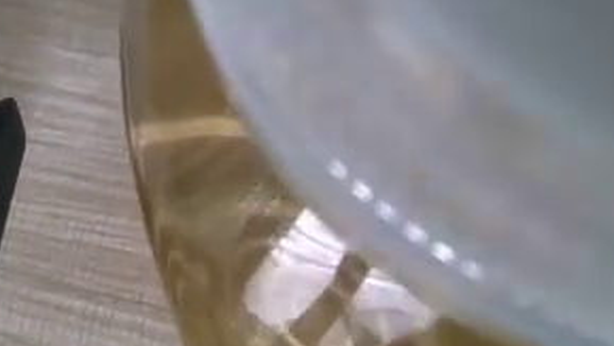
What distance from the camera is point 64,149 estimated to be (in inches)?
8.24

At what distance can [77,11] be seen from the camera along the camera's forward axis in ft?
0.727

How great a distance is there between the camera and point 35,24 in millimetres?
220

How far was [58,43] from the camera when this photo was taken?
21.9cm
